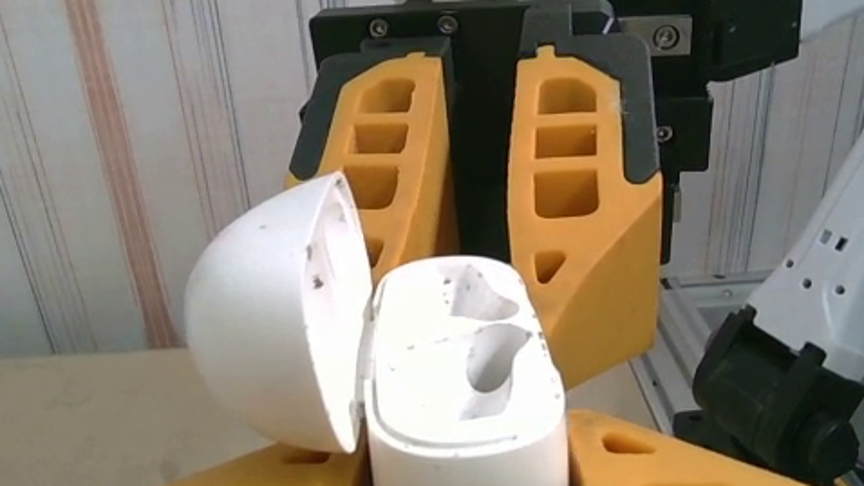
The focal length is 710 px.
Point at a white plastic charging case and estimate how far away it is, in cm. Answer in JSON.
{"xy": [438, 358], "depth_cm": 7.7}
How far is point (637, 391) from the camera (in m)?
0.61
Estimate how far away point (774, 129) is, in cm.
71.8
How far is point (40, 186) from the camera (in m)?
0.70
